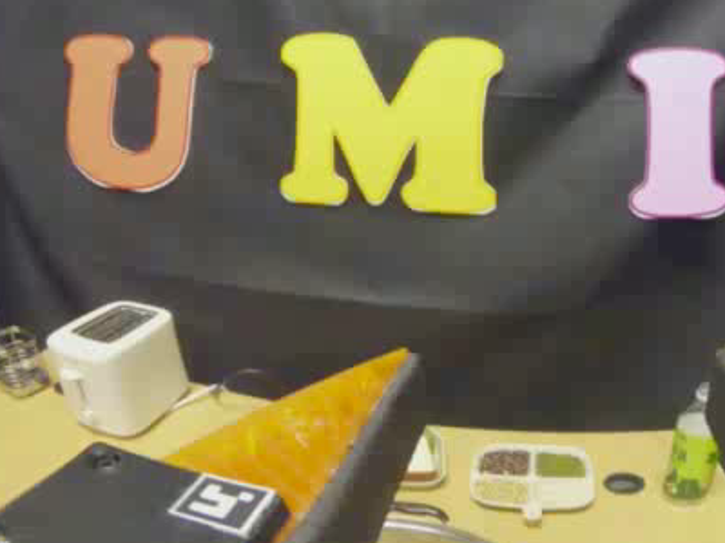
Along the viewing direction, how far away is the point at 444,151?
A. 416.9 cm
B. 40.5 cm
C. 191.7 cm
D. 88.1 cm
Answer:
D. 88.1 cm
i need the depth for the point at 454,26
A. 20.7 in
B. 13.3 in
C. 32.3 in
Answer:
C. 32.3 in
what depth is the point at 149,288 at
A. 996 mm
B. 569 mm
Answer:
A. 996 mm
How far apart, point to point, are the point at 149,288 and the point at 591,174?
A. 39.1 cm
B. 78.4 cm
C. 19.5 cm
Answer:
B. 78.4 cm
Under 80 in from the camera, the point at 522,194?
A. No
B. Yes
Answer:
B. Yes
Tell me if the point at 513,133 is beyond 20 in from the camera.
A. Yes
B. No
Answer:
A. Yes
